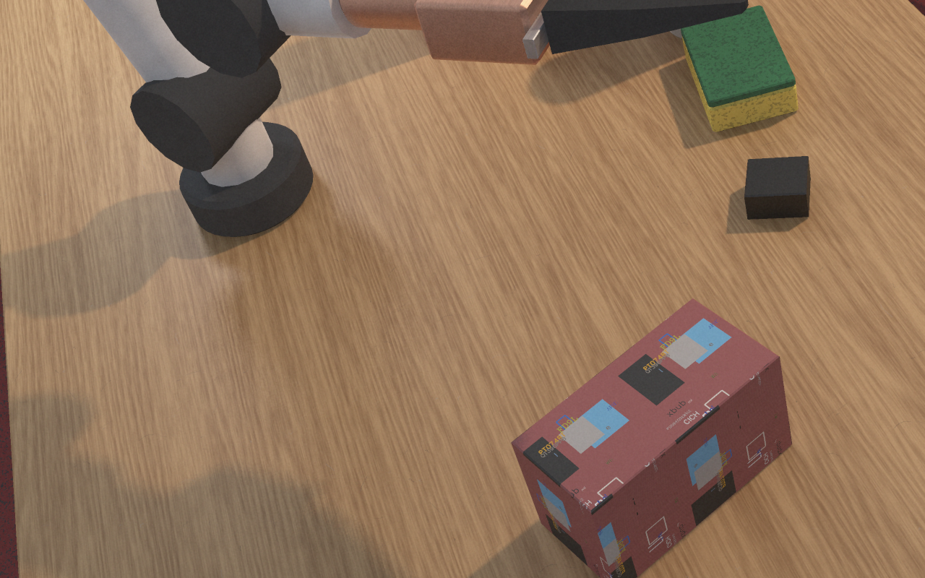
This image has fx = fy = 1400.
Prompt: Give the depth of the box near <655, 441> relative to the camera.
Response: Roughly 0.692 m.

Prompt: Ranking the spot at pixel <30, 227> and the spot at pixel <913, 574> by distance from the camera, which comes out farther?
Response: The spot at pixel <30, 227>.

Prompt: The spot at pixel <239, 455> or the spot at pixel <689, 80>, farther from camera?
Response: The spot at pixel <689, 80>.

Prompt: Report the depth value at the sponge near <739, 69>.
Response: Roughly 0.946 m.

Prompt: Estimate how far the box near <655, 441> lies from the spot at pixel <689, 80> in the physical scene.
Response: Roughly 0.384 m.

Prompt: So how far is the sponge near <739, 69> from the block near <777, 188>?
Response: Roughly 0.115 m.

